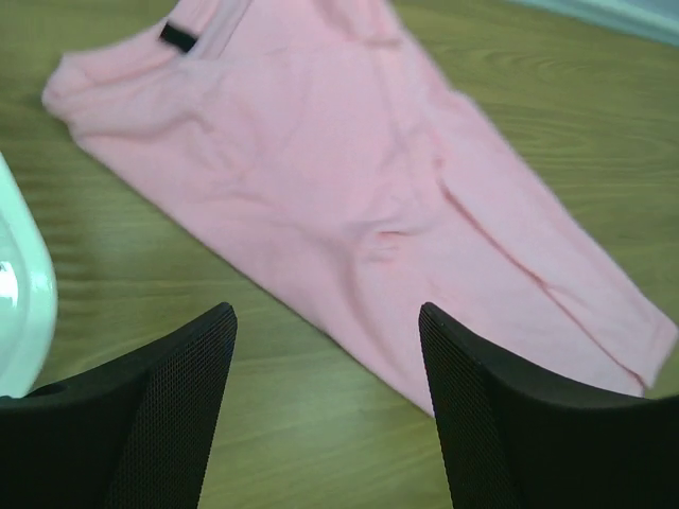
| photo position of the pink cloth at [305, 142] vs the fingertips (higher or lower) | higher |
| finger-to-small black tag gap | 24.5 centimeters |
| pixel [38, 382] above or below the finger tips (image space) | below |
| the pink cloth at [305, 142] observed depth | 32.3 centimeters |
